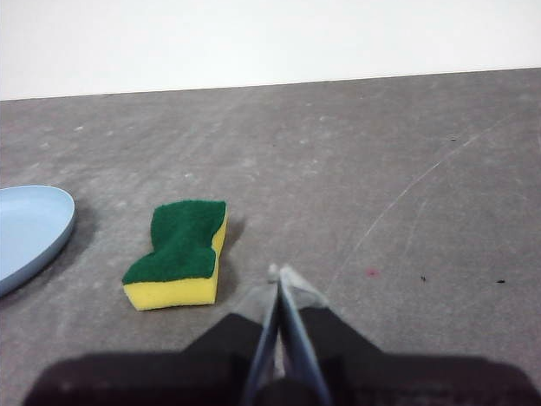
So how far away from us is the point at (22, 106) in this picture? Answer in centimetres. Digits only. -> 87.4
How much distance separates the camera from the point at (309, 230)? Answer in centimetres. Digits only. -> 36.0
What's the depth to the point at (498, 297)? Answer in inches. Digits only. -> 10.6
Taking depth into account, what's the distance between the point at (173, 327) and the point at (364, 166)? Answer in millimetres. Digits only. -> 274
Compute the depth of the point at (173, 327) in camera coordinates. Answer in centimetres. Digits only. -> 28.5
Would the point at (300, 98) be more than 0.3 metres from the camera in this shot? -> Yep
